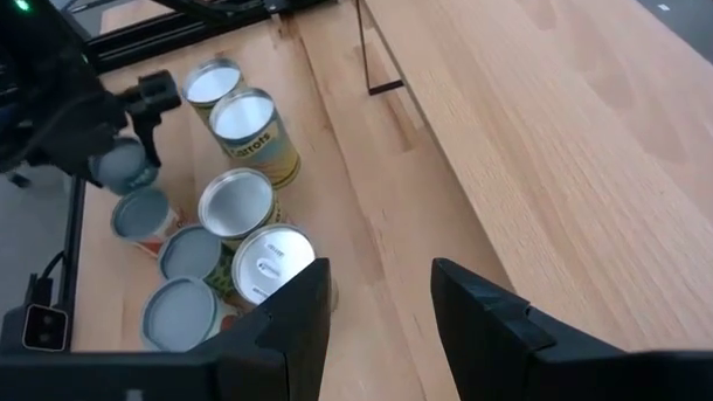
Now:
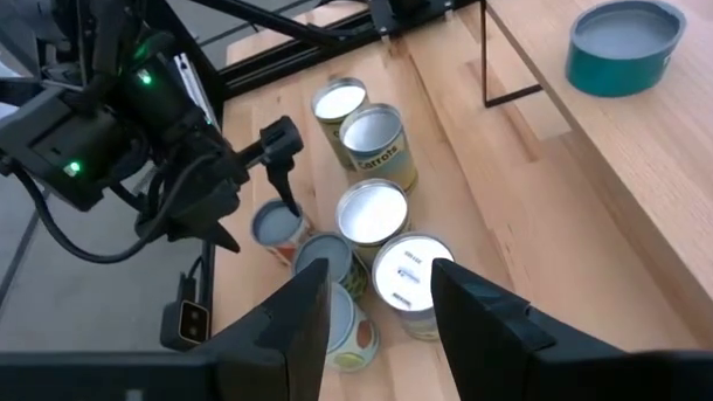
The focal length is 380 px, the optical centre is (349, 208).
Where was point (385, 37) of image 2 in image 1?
[275, 16]
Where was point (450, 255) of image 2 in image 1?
[312, 247]
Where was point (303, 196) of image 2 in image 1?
[176, 184]
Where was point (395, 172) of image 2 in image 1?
[272, 160]
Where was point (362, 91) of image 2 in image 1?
[238, 74]
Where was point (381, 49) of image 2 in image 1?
[271, 29]
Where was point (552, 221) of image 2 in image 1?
[421, 208]
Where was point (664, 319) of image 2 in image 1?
hidden
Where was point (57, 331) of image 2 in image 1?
out of view
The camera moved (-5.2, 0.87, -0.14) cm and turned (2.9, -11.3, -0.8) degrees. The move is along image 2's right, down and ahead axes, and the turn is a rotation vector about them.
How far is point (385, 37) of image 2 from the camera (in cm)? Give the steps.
Same point in image 1: (275, 16)
Lens distortion: small
Without the rotation = (275, 16) rotated by (-2.9, 11.3, 0.8) degrees = (354, 42)
Parallax in x = 354 - 385 = -31 px
Pixels from centre = 354 - 349 = 5 px
Depth = (focal length × move right - pixels from centre × move ahead) / parallax = (380 × (-5.2) - 5 × (-0.14)) / (-31) = (-1976 - (-0.7)) / (-31) = -1975.3 / (-31) = 63.7 cm
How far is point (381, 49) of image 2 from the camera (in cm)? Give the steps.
Same point in image 1: (271, 29)
Lens distortion: small
Without the rotation = (271, 29) rotated by (-2.9, 11.3, 0.8) degrees = (350, 55)
Parallax in x = 350 - 381 = -31 px
Pixels from centre = 350 - 349 = 1 px
Depth = (focal length × move right - pixels from centre × move ahead) / parallax = (380 × (-5.2) - 1 × (-0.14)) / (-31) = (-1976 - (-0.14)) / (-31) = -1975.86 / (-31) = 63.7 cm
